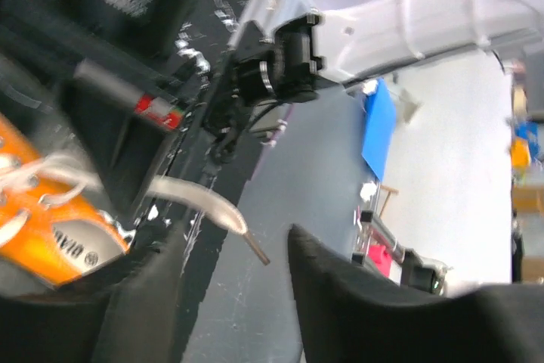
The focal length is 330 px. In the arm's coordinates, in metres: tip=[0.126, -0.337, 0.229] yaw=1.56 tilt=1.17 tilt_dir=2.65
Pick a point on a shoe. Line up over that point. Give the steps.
Shoe: pixel (3, 197)
Spot straight below the gripper: (59, 216)
Gap right in the image ≈ -0.052 m
Gap up in the image ≈ 0.014 m
Image right, in the arm's axes = (cos(yaw), sin(yaw)) = (cos(1.56), sin(1.56)) = (0.011, 1.000)
Image up, in the arm's axes = (-sin(yaw), cos(yaw)) = (-1.000, 0.011)
Move = gap right × image right + gap up × image up = -0.052 × (0.011, 1.000) + 0.014 × (-1.000, 0.011) = (-0.015, -0.052) m
New position = tip + move = (0.126, -0.337) + (-0.015, -0.052) = (0.111, -0.389) m
Length of the move = √((-0.015)² + (-0.052)²) = 0.054 m
Lined up to begin with (within 0.02 m)? 0.054 ≥ 0.02, so no
